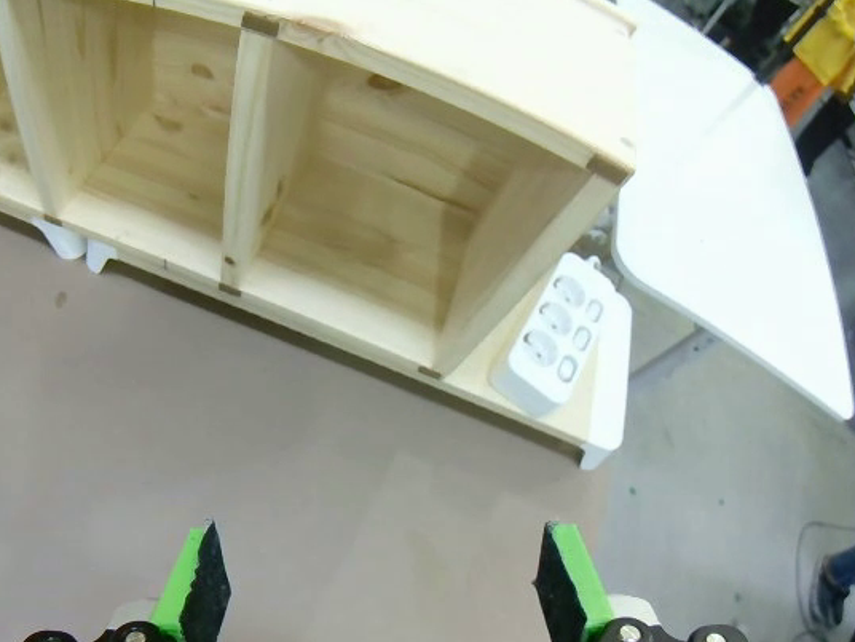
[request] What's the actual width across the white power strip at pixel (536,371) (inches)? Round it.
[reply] 3 inches
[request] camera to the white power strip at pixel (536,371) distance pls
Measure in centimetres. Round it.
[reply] 50 centimetres
